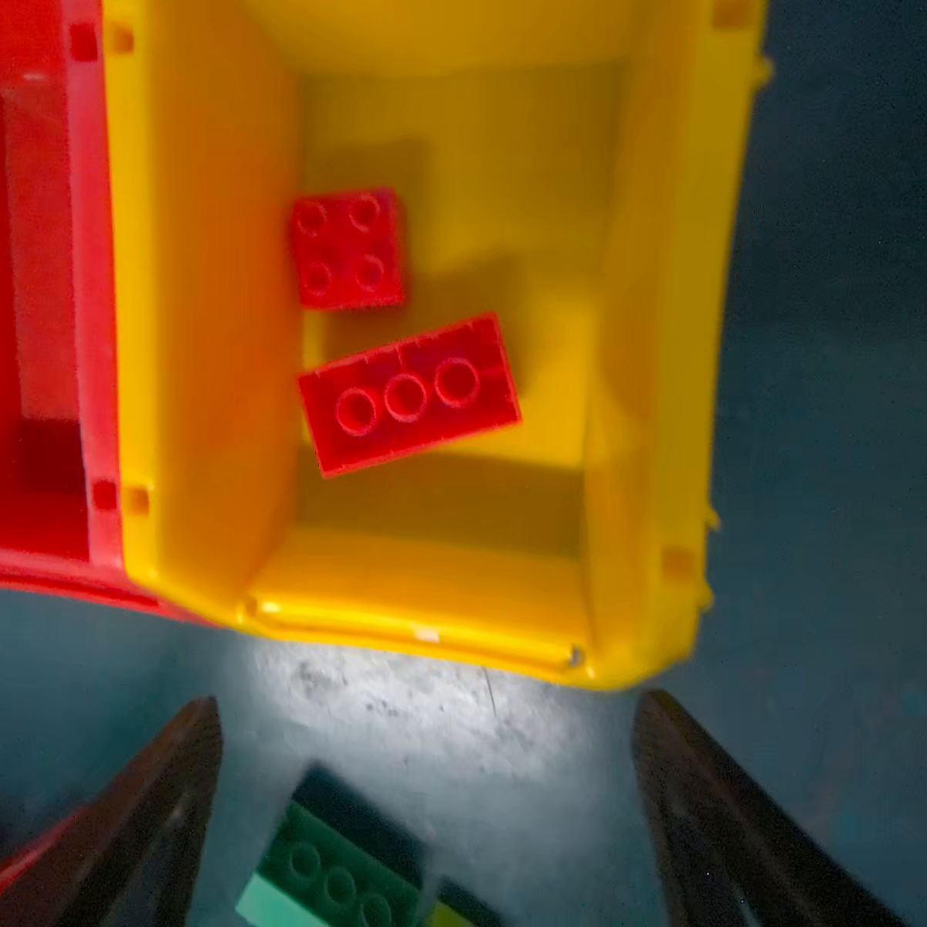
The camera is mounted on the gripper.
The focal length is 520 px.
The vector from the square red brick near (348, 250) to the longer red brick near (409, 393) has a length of 4.3 cm.
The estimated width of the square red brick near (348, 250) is 3.3 cm.
